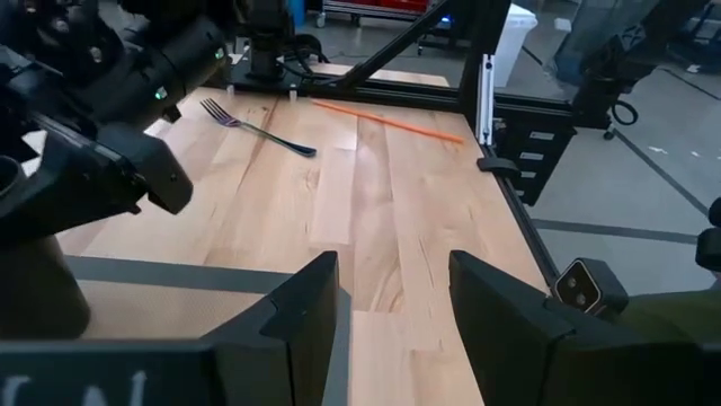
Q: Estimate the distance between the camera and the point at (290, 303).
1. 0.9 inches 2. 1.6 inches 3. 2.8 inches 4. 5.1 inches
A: 3.
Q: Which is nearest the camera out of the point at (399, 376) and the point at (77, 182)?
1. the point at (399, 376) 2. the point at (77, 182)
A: 2.
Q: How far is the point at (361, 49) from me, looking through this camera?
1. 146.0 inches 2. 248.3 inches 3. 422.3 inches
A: 1.
